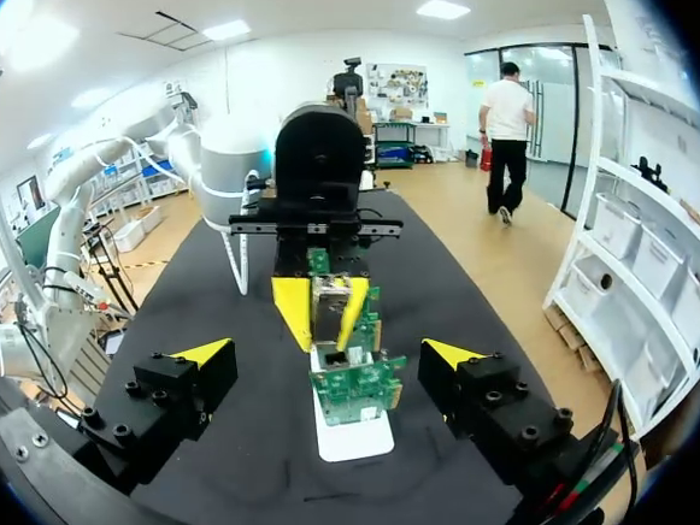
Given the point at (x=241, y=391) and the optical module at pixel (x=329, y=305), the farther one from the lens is the point at (x=241, y=391).
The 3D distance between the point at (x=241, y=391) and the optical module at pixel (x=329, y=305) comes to 0.242 m.
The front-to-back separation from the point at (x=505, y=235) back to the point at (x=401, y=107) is 1.849 m.
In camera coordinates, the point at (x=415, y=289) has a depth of 0.434 m.
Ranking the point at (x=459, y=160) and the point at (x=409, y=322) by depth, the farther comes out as the point at (x=459, y=160).
